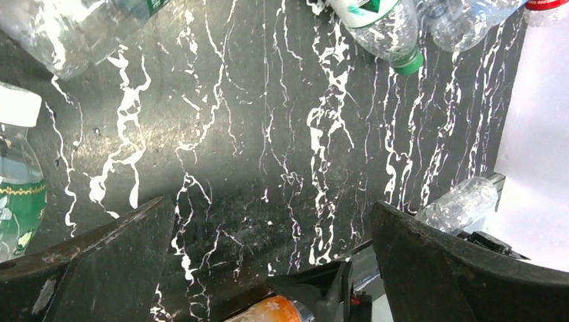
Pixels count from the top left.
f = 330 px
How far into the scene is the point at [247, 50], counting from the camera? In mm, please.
approx. 286 mm
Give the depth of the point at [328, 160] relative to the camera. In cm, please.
approx. 39.2 cm
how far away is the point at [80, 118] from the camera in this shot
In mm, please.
approx. 223 mm
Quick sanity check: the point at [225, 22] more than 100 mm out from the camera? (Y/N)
Y
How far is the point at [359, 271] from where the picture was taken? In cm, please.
approx. 51.1 cm
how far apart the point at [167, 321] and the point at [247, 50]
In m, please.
approx. 0.266 m
